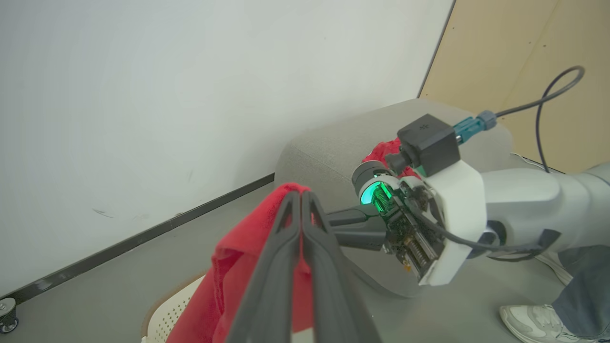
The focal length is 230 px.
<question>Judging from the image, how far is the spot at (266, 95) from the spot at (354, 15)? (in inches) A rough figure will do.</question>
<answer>21 inches</answer>
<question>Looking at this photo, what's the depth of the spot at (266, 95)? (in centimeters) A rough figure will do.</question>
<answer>84 centimeters</answer>
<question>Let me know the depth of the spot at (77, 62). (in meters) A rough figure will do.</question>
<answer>0.45 meters</answer>
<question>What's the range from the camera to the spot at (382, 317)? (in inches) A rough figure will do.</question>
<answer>25 inches</answer>
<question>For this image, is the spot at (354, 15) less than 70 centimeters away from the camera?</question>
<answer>No</answer>
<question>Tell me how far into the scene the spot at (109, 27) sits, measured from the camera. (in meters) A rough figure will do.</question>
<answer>0.46 meters</answer>
